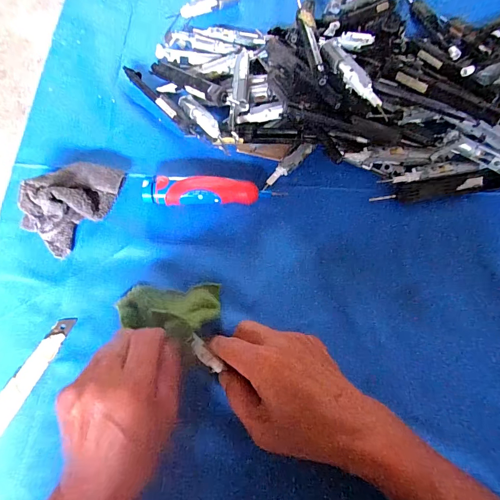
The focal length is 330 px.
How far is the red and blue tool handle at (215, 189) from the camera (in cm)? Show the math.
Opposite edges: (141, 192), (273, 192)
Real span ≈ 15.0 cm
Span in pixels = 273 - 141 = 132 px
Distance = focal length × real span / span in pixels = 330 × 15.0 / 132 = 37.5 cm
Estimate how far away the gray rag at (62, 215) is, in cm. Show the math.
Opposite edges: (124, 172), (49, 251)
Real span ≈ 12.3 cm
Span in pixels = √((124 - 49)² + (251 - 172)²) = 109 px
Distance = focal length × real span / span in pixels = 330 × 12.3 / 109 = 37.2 cm
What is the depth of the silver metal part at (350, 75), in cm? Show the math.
Opposite edges: (320, 46), (387, 119)
Real span ≈ 10.9 cm
Span in pixels = √((387 - 320)² + (119 - 46)²) = 99 px
Distance = focal length × real span / span in pixels = 330 × 10.9 / 99 = 36.3 cm
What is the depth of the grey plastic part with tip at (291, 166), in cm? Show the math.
Opposite edges: (262, 190), (309, 143)
Real span ≈ 7.9 cm
Span in pixels = √((309 - 262)² + (190 - 143)²) = 66 px
Distance = focal length × real span / span in pixels = 330 × 7.9 / 66 = 39.5 cm
